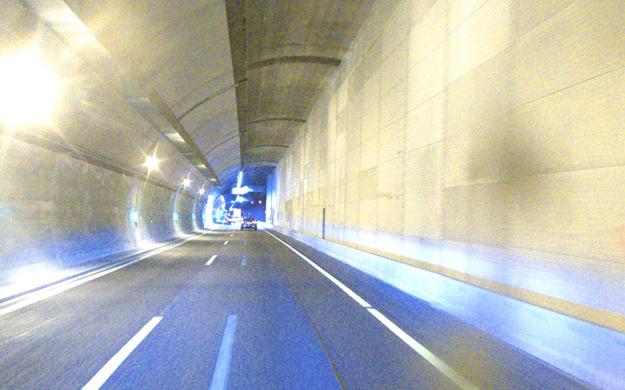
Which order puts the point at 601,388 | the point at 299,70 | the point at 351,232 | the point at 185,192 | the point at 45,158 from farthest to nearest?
the point at 185,192 → the point at 299,70 → the point at 351,232 → the point at 45,158 → the point at 601,388

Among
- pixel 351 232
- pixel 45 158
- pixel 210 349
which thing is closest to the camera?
pixel 210 349

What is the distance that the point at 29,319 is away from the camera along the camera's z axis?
10689 millimetres

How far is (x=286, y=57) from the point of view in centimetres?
3421

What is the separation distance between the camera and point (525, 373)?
24.2 feet

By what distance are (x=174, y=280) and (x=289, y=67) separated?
19493mm

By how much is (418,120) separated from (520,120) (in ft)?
22.4

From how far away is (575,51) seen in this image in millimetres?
9498

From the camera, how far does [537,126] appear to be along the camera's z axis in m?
10.7

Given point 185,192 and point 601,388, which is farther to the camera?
point 185,192

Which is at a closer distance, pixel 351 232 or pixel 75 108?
pixel 75 108

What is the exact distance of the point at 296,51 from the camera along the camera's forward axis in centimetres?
3197

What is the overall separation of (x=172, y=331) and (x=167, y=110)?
1999 cm

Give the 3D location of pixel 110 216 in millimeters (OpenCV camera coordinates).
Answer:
(-7739, 791, 28139)

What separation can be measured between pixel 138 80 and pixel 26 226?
5630 mm

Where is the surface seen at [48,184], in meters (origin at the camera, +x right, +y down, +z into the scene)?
(-6.96, -0.27, 19.31)

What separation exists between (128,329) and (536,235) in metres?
5.79

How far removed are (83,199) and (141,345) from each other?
15.9 m

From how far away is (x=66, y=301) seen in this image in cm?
1278

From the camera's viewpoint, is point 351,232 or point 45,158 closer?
point 45,158

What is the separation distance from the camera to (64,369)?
7.24m

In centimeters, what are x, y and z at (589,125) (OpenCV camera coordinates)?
(328, -79, 904)

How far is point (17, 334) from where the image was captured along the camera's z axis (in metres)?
9.35
